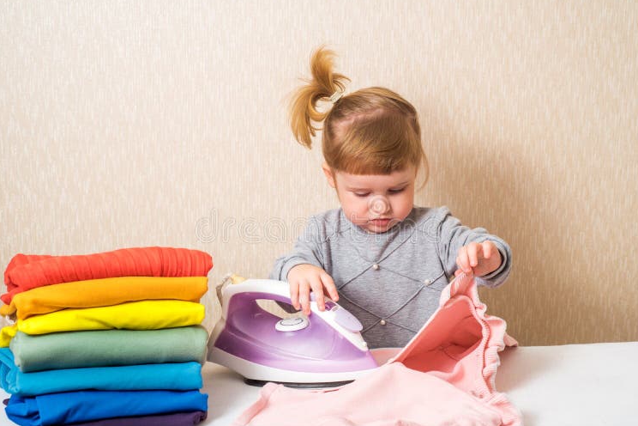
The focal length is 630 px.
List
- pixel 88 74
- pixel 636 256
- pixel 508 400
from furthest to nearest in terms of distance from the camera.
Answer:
pixel 636 256
pixel 88 74
pixel 508 400

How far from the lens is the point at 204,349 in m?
0.85

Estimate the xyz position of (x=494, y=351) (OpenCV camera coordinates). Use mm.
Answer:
(256, 202, 914)

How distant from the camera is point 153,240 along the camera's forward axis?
4.59 feet

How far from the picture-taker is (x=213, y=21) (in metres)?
1.34

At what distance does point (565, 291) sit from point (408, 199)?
2.08 ft

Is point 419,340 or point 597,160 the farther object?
point 597,160

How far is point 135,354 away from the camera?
809 millimetres

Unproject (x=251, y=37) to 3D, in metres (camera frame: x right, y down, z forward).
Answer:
(-0.15, -0.38, 1.36)

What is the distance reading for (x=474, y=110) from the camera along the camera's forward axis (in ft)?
4.78

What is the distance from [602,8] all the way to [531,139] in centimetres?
34

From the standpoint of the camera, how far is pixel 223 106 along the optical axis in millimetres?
1371

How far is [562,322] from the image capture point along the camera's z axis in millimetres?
1561

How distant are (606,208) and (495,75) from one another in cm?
43

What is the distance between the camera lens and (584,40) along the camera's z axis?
1.46 m

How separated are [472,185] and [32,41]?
3.32ft

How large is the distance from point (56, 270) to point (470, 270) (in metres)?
0.58

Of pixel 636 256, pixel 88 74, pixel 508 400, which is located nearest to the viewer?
pixel 508 400

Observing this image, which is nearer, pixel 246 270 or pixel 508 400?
pixel 508 400

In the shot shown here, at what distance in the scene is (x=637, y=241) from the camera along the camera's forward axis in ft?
5.11

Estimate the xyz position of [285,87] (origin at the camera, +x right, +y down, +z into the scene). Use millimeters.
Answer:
(-72, -276, 1381)

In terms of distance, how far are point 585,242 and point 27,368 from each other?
127 cm

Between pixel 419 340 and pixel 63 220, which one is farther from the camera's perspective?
pixel 63 220
